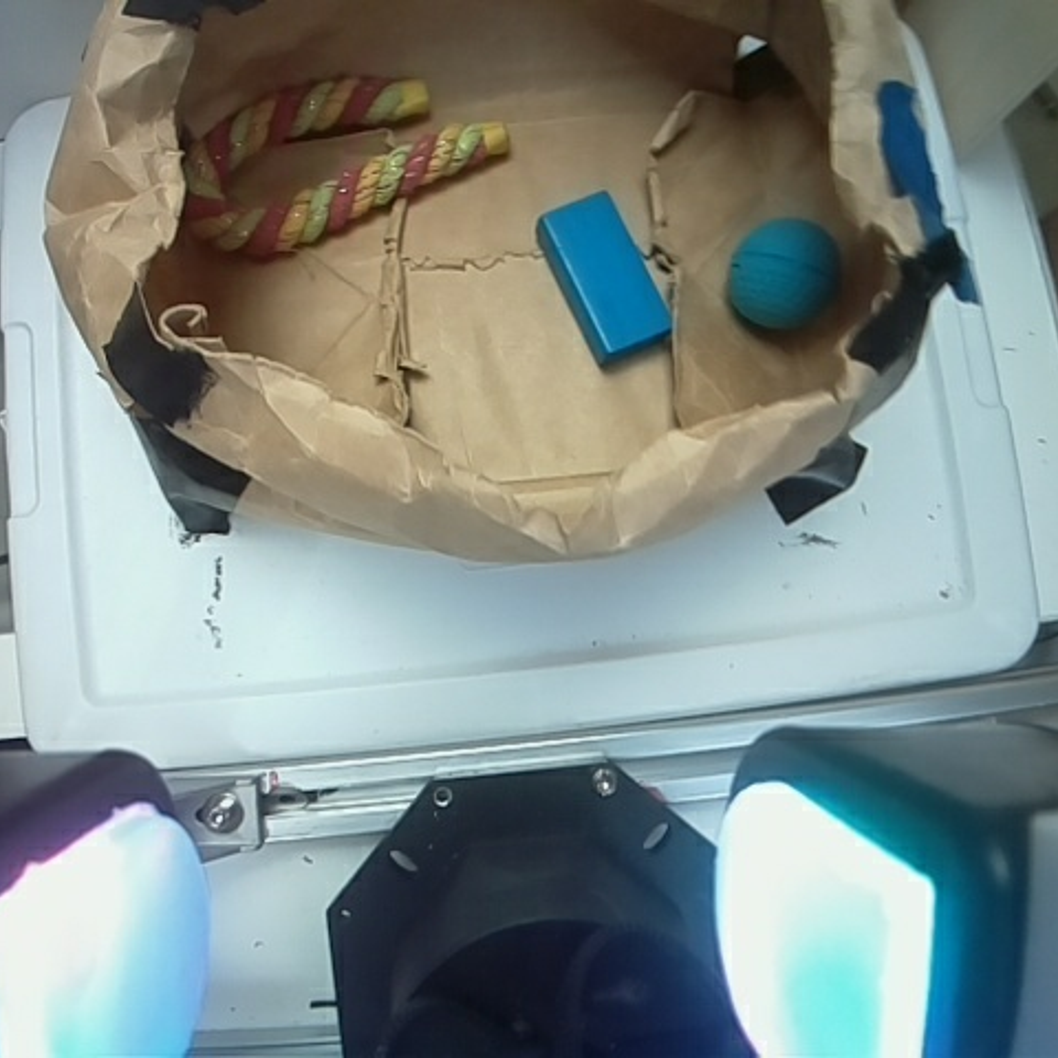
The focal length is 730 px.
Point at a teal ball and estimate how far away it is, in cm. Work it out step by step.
Position in the image: (783, 274)
Edges: (784, 219), (784, 331)
Apparent size = 331 - 219 = 112 px
Real size ≈ 4.0 cm
Depth = focal length × real size / apparent size = 730 × 4.0 / 112 = 26.1 cm
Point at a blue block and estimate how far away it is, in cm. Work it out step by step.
Position in the image: (602, 274)
Edges: (567, 203), (641, 350)
Apparent size = √((641 - 567)² + (350 - 203)²) = 165 px
Real size ≈ 6.5 cm
Depth = focal length × real size / apparent size = 730 × 6.5 / 165 = 28.8 cm
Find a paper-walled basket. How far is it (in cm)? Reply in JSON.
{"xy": [490, 497], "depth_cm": 15.6}
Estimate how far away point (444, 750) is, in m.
0.279
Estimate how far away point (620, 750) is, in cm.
27.3
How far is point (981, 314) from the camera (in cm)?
28.9
